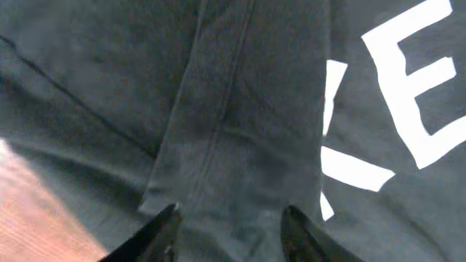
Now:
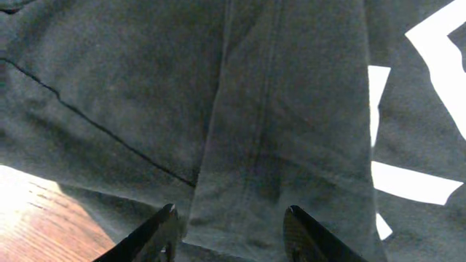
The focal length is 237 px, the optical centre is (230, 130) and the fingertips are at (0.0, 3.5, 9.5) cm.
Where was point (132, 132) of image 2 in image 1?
[96, 96]
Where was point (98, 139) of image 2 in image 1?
[58, 100]
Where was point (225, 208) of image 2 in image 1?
[184, 179]
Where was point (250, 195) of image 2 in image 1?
[210, 168]
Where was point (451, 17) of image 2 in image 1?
[403, 27]
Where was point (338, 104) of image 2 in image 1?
[298, 89]
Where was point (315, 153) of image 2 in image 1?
[274, 133]
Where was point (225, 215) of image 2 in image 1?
[183, 186]
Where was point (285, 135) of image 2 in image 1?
[248, 114]
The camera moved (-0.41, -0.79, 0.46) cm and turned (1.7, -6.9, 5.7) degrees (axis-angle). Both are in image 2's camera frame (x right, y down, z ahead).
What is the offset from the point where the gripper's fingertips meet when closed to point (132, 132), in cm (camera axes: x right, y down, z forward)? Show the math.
Match in image 1: (96, 96)
Lens distortion: small
Without the rotation = (96, 96) rotated by (-1.7, 6.9, -5.7) degrees = (130, 116)
Disparity in y = 116 - 132 = -16 px
Pixels from centre = 116 - 130 = -14 px
Depth = (focal length · move down - pixels from centre · move ahead) / disparity = (237 · (-0.79) - (-14) · 0.46) / (-16) = (-187.23 - (-6.44)) / (-16) = -180.79 / (-16) = 11.3 cm
Right of the camera = (x - centre x) · depth / focal length = (132 - 230) · 11.3 / 237 = -4.7 cm
Down from the camera = (y - centre y) · depth / focal length = (132 - 130) · 11.3 / 237 = 0.1 cm
From the fingertips = (right, down, depth) - fingertips = (-4.7, 0.1, 11.3) - (0.0, 3.5, 9.5) = (-4.7, -3.4, 1.8) cm
Between the fingers? no
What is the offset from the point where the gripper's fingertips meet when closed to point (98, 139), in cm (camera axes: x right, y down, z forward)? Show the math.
Match in image 1: (58, 100)
Lens distortion: small, but the point shifts too little to triangulate reliably
Depth by eye ≈ 12.2 cm
Right of the camera = (x - centre x) · depth / focal length = (98 - 230) · 12.2 / 237 = -6.8 cm
Down from the camera = (y - centre y) · depth / focal length = (139 - 130) · 12.2 / 237 = 0.5 cm
From the fingertips = (right, down, depth) - fingertips = (-6.8, 0.5, 12.2) - (0.0, 3.5, 9.5) = (-6.8, -3.0, 2.7) cm
Between the fingers? no
